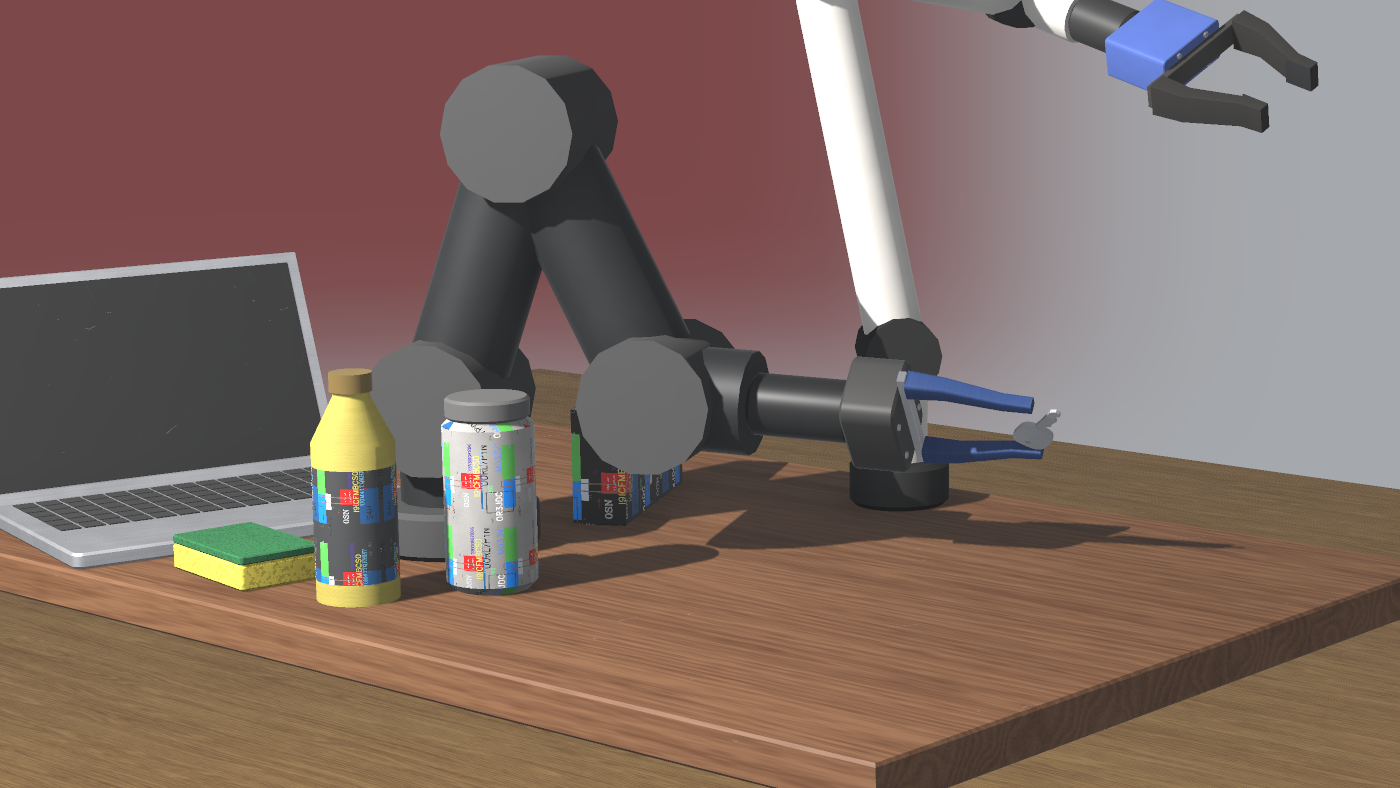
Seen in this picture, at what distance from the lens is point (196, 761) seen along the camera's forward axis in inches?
194.50

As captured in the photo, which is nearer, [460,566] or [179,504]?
[460,566]

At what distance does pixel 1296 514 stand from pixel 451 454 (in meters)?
4.749

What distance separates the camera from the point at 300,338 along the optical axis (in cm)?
254.8

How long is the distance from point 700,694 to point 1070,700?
0.733 feet

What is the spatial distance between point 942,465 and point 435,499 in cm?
40.6

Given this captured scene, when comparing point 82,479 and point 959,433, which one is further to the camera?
point 959,433

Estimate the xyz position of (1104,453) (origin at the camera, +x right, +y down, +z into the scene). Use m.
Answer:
(0.972, 0.143, 7.329)

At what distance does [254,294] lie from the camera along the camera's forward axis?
254.0 centimetres

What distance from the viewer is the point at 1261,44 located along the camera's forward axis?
7.936ft

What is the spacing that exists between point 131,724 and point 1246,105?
3.231 meters

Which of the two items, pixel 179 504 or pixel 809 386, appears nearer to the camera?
pixel 809 386

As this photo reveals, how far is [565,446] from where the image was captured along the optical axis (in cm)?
265.0

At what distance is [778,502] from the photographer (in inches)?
94.57

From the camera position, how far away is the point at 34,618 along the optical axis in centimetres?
591.0

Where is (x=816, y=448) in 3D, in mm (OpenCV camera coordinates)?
(285, 133, 7460)

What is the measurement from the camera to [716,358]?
2.193 metres
